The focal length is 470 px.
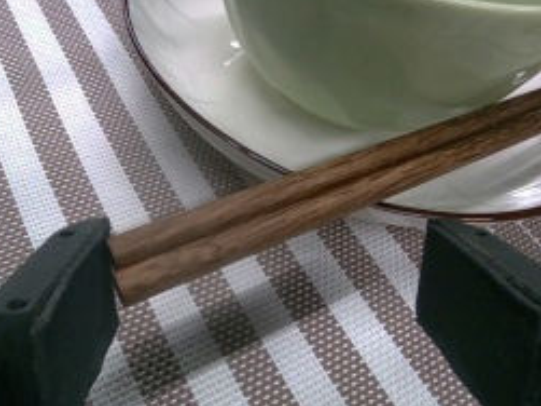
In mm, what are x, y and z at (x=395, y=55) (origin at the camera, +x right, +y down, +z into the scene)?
(29, -35, 115)

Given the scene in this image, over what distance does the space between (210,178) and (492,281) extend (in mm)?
96

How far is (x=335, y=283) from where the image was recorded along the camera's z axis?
142 mm

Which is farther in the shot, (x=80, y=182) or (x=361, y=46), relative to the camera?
(x=80, y=182)

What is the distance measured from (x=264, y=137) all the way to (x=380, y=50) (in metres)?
0.058

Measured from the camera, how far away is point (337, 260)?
147 mm

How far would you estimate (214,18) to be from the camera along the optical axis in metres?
0.193

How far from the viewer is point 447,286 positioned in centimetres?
9.1

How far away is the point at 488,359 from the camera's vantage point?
8.0 centimetres

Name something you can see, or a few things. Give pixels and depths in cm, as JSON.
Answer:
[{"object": "green bowl", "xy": [423, 24], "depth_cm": 10.6}]

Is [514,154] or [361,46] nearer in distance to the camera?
[361,46]

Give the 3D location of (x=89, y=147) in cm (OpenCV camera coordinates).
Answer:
(-6.0, -1.8, 15.1)

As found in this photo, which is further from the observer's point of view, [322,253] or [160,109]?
[160,109]

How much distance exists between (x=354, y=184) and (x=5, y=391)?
8.4 cm

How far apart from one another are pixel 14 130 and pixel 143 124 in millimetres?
43

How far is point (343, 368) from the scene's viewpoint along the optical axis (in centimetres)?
12.8

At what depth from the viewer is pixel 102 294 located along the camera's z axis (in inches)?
3.31

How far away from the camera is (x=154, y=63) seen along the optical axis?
14.1 centimetres
